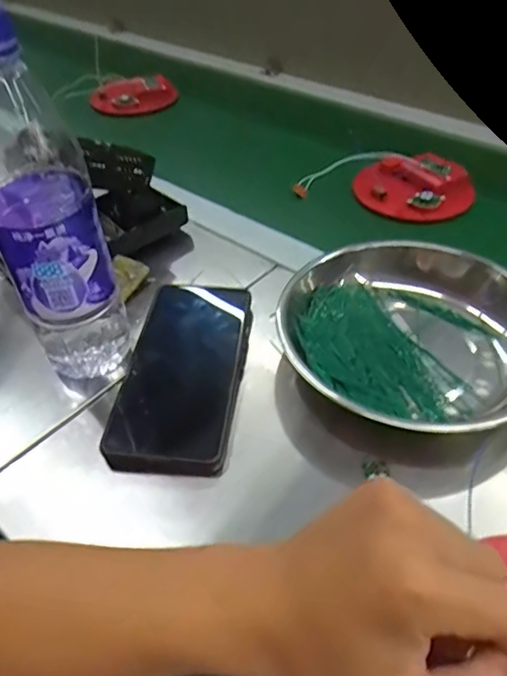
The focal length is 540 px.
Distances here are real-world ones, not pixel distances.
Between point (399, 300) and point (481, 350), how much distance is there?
0.254ft

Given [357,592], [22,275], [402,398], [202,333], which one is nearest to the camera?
[357,592]

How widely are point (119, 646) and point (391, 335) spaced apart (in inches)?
10.64

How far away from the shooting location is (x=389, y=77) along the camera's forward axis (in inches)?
44.09

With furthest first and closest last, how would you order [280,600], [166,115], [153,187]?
[166,115] > [153,187] > [280,600]

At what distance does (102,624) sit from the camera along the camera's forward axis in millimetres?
245

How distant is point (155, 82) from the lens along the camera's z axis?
0.793 meters

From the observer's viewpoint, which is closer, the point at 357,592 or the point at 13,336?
the point at 357,592

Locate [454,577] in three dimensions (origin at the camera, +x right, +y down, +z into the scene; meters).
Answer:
(0.076, 0.090, 0.205)

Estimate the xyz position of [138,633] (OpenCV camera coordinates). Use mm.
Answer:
(-51, 132, 244)

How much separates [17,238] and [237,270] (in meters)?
0.310

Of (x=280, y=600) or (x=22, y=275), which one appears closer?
(x=280, y=600)

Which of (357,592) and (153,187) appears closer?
(357,592)

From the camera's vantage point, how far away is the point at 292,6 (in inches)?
43.06

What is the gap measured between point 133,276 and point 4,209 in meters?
0.148

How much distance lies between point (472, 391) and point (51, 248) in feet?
0.954

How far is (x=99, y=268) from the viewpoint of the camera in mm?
348

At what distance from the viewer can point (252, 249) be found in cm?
59.4

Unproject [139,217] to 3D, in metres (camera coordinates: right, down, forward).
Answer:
(-0.105, -0.112, 0.503)

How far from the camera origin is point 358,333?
40.5 centimetres

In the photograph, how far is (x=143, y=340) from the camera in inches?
15.99

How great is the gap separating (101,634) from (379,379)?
23.0 centimetres

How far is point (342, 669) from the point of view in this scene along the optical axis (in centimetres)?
20.3
